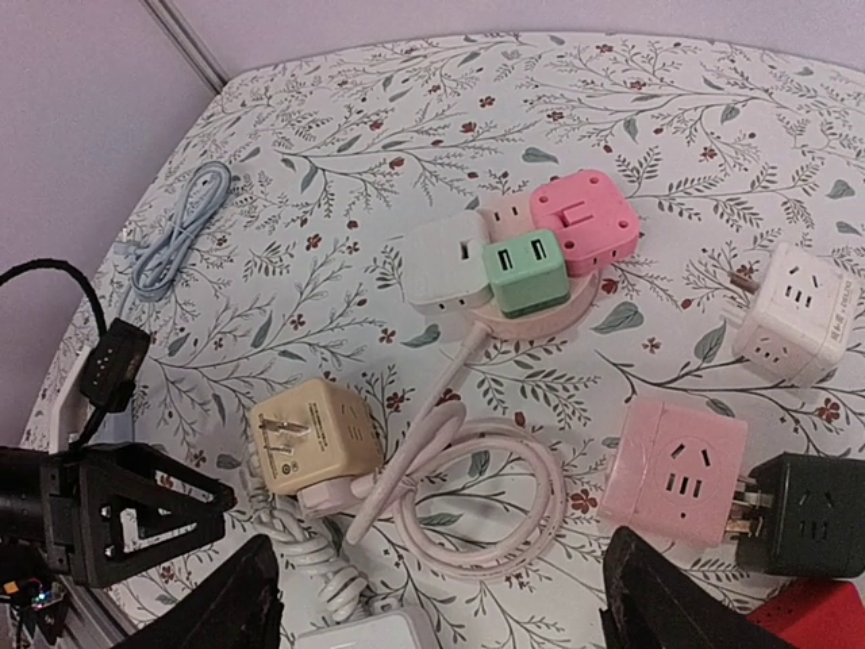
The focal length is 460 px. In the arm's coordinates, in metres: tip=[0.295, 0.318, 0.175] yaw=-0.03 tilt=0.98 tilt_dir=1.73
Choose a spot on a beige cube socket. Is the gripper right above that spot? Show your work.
Beige cube socket: at (314, 433)
Going straight down, the gripper lands at: (519, 557)
Offset right in the picture ≈ -0.100 m
Offset up in the picture ≈ 0.068 m
Picture right, in the arm's axes = (cos(yaw), sin(yaw)) = (cos(-0.03), sin(-0.03)) = (1.000, -0.030)
Picture up, in the arm's axes = (-sin(yaw), cos(yaw)) = (0.030, 1.000)
Move = offset right × picture right + offset up × picture up = -0.100 × (1.000, -0.030) + 0.068 × (0.030, 1.000) = (-0.098, 0.071) m
New position = tip + move = (0.295, 0.318) + (-0.098, 0.071) = (0.197, 0.389) m
Length of the move = √((-0.098)² + 0.071²) = 0.121 m
Lined up (within 0.02 m)? 0.121 ≥ 0.02, so no
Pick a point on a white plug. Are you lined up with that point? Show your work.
White plug: at (446, 280)
Going straight down, the gripper lands at: (519, 557)
Offset right in the picture ≈ -0.026 m
Offset up in the picture ≈ 0.157 m
Picture right, in the arm's axes = (cos(yaw), sin(yaw)) = (cos(-0.03), sin(-0.03)) = (1.000, -0.030)
Picture up, in the arm's axes = (-sin(yaw), cos(yaw)) = (0.030, 1.000)
Move = offset right × picture right + offset up × picture up = -0.026 × (1.000, -0.030) + 0.157 × (0.030, 1.000) = (-0.021, 0.158) m
New position = tip + move = (0.295, 0.318) + (-0.021, 0.158) = (0.274, 0.476) m
Length of the move = √((-0.021)² + 0.158²) = 0.159 m
Lined up (within 0.02 m)? 0.159 ≥ 0.02, so no
